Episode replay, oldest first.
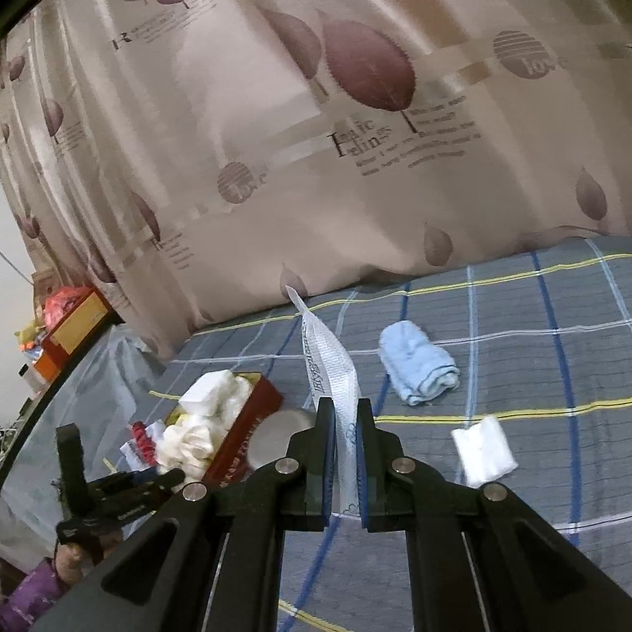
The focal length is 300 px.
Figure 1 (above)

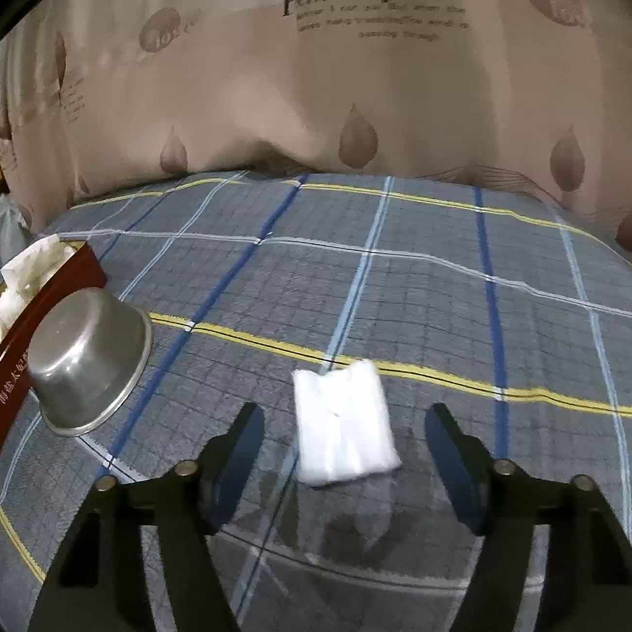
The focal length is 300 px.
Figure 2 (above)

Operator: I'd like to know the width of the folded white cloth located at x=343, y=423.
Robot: about 0.042 metres
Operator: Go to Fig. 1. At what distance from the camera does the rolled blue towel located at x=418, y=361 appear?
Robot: about 0.308 metres
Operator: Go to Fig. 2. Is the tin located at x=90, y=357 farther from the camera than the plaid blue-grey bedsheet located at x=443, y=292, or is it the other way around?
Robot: the plaid blue-grey bedsheet
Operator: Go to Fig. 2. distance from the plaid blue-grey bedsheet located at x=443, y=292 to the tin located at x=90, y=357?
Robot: about 0.248 metres
